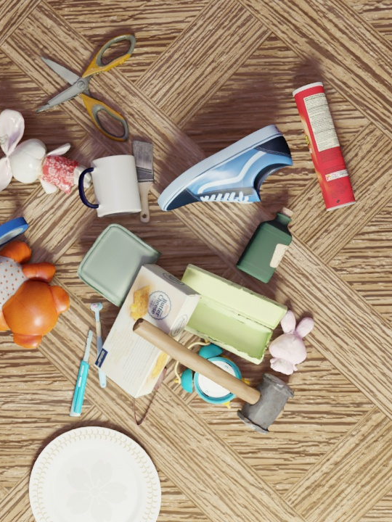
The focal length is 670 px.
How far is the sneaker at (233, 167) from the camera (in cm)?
113.1
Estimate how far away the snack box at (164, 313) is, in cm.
114.7
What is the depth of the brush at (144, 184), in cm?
120.4
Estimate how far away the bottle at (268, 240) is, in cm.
115.7
